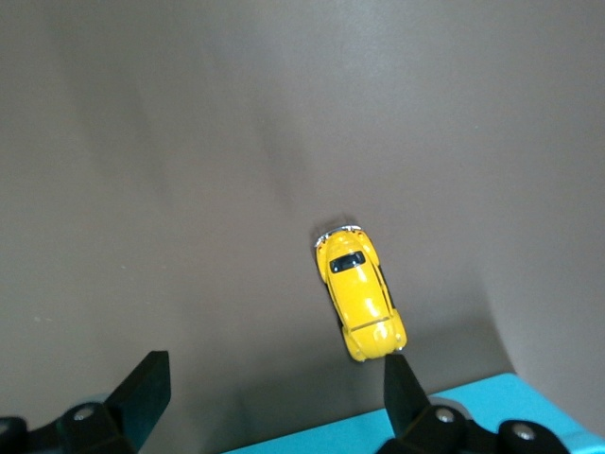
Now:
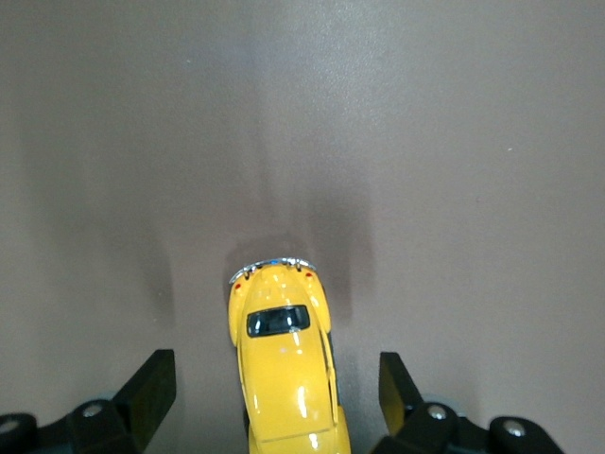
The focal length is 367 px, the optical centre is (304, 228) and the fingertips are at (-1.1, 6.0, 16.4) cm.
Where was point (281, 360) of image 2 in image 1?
[353, 284]
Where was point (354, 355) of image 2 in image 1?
[397, 277]
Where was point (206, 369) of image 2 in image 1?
[310, 300]
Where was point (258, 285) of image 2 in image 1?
[331, 244]
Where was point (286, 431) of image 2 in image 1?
[364, 322]
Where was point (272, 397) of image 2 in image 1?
[352, 306]
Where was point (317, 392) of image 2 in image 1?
[376, 297]
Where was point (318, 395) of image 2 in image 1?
[377, 299]
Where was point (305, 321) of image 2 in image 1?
[362, 259]
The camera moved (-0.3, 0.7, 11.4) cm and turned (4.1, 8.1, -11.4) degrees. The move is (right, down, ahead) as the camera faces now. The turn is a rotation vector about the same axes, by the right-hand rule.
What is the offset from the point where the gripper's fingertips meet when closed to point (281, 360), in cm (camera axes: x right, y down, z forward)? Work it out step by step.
Match in image 1: (353, 284)
Lens distortion: small
Without the rotation = (353, 284) rotated by (-4.1, -8.1, 11.4) degrees = (287, 314)
Disparity in y = 314 - 360 = -46 px
Pixels from centre = 314 - 228 = 86 px
Depth = (focal length * move down - pixels from centre * move ahead) / disparity = (367 * 0.7 - 86 * 11.4) / (-46) = (256.9 - 980.4) / (-46) = -723.5 / (-46) = 15.7 cm
Right of the camera = (x - centre x) * depth / focal length = (281 - 304) * 15.7 / 367 = -1.0 cm
Down from the camera = (y - centre y) * depth / focal length = (360 - 228) * 15.7 / 367 = 5.6 cm
From the fingertips = (right, down, depth) - fingertips = (-1.0, 5.6, 15.7) - (-1.1, 6.0, 16.4) = (0.1, -0.4, -0.7) cm
Between the fingers? yes
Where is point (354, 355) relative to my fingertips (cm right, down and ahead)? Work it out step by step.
Match in image 1: (397, 277)
Lens distortion: small
Without the rotation = (397, 277) rotated by (-4.1, -8.1, 11.4) degrees = (331, 315)
Disparity in y = 315 - 355 = -40 px
Pixels from centre = 315 - 228 = 87 px
Depth = (focal length * move down - pixels from centre * move ahead) / disparity = (367 * 0.7 - 87 * 11.4) / (-40) = (256.9 - 991.8) / (-40) = -734.9 / (-40) = 18.4 cm
Right of the camera = (x - centre x) * depth / focal length = (354 - 304) * 18.4 / 367 = 2.5 cm
Down from the camera = (y - centre y) * depth / focal length = (355 - 228) * 18.4 / 367 = 6.4 cm
From the fingertips = (right, down, depth) - fingertips = (2.5, 6.4, 18.4) - (-1.1, 6.0, 16.4) = (3.6, 0.4, 2.0) cm
Between the fingers? no
